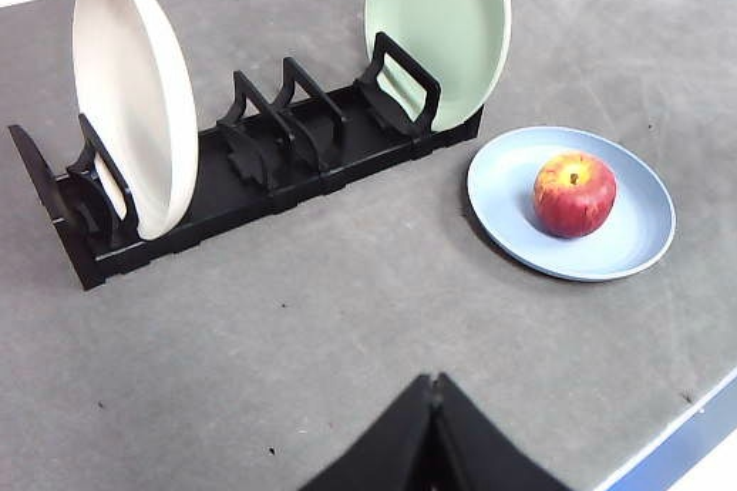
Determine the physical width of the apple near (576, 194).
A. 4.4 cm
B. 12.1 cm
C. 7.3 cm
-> C
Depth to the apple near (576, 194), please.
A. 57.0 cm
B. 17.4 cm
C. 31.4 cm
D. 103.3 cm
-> A
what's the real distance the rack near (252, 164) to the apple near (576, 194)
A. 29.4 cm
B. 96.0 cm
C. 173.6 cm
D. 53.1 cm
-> A
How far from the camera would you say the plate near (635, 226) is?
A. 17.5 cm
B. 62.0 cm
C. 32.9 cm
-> B
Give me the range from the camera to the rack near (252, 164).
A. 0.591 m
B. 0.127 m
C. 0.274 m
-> A
